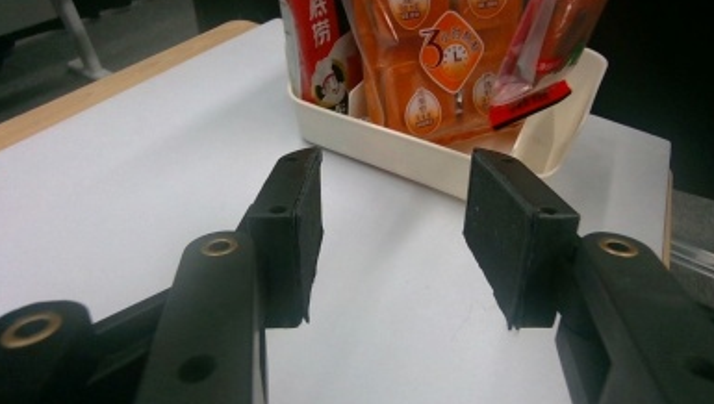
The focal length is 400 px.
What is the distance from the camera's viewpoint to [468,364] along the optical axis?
236mm

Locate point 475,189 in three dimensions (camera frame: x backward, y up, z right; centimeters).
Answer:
(-10.8, 0.3, 3.2)

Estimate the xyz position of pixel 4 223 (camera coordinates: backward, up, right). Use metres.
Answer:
(-0.296, -0.015, -0.252)

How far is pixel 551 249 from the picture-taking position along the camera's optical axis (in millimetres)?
79

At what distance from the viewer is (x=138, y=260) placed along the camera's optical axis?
0.278m

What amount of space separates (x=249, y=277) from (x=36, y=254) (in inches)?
11.41

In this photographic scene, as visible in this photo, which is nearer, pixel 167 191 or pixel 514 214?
pixel 514 214

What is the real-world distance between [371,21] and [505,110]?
0.124m

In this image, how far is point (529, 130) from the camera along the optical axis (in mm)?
358

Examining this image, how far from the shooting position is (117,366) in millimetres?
64

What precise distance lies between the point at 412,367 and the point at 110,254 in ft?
0.705

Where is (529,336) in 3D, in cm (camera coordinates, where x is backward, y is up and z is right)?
(-24.9, -8.4, 10.8)

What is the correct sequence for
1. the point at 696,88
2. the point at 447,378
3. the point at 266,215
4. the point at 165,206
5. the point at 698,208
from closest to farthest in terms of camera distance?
the point at 266,215 → the point at 447,378 → the point at 165,206 → the point at 696,88 → the point at 698,208

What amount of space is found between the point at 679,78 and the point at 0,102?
206.5 cm

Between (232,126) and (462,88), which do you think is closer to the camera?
(462,88)

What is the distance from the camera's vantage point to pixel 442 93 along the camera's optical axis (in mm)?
315

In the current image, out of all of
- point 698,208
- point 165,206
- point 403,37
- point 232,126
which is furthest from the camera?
point 698,208

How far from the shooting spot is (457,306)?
26.2 cm

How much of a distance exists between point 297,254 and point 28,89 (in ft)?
6.511

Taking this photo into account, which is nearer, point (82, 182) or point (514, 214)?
point (514, 214)

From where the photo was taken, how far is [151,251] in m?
0.284

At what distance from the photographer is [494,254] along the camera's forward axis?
0.314 feet

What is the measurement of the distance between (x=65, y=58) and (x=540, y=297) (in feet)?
7.184
